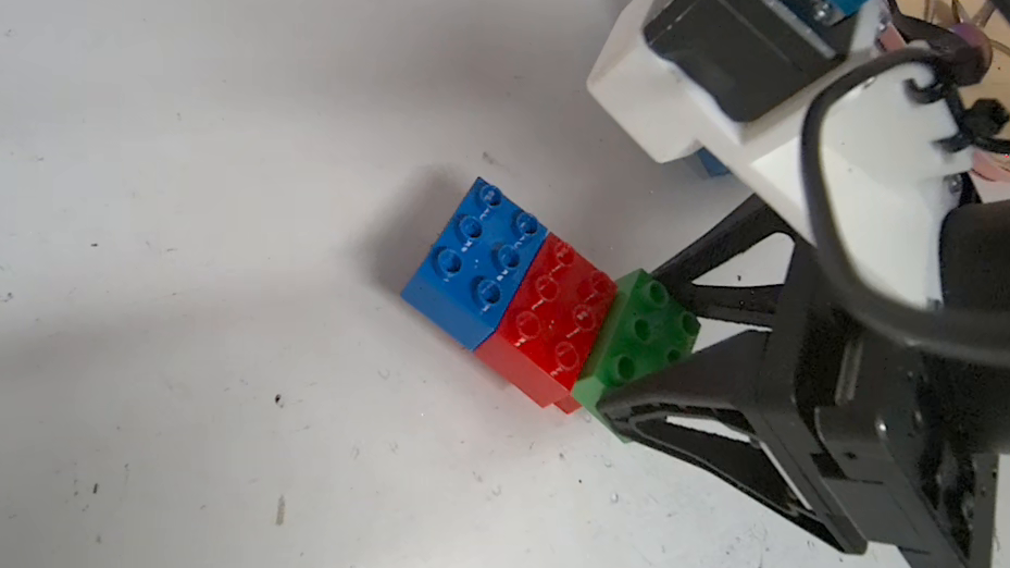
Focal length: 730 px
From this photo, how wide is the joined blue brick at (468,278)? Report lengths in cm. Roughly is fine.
3 cm or so.
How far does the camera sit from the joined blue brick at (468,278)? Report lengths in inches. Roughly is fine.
About 10 in from the camera.
